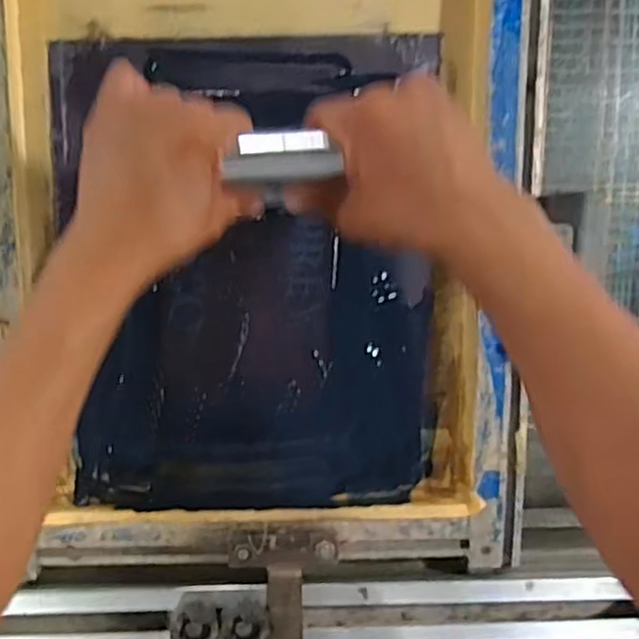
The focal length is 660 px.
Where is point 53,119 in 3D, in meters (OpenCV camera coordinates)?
(-0.184, -0.135, 0.441)

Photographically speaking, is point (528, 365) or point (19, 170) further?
point (19, 170)

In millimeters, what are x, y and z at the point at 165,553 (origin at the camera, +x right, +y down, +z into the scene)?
(-113, 171, 449)

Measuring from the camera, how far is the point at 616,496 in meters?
0.309

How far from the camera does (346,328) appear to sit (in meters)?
0.489

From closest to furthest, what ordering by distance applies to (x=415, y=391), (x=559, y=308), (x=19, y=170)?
(x=559, y=308), (x=19, y=170), (x=415, y=391)

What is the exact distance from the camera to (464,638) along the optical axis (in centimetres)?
48.8

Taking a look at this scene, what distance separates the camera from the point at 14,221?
0.418 metres

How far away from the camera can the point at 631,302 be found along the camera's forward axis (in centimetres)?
52.6

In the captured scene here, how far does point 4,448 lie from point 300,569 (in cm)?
25.2

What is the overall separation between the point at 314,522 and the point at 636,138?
0.353 meters

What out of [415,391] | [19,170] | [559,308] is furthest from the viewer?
[415,391]

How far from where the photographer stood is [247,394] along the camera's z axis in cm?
47.7

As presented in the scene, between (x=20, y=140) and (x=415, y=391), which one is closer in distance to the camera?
(x=20, y=140)

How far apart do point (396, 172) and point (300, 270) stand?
0.139m

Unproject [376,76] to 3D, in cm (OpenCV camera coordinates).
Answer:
(3.3, -16.4, 48.8)

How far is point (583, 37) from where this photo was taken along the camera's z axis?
1.685 ft

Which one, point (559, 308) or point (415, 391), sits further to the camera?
point (415, 391)

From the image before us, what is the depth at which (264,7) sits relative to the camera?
46.5 cm

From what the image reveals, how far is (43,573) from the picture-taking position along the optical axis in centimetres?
43.3

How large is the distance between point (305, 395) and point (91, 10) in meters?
0.301

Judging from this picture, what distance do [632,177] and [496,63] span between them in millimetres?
133

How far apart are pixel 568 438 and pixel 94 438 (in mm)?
308
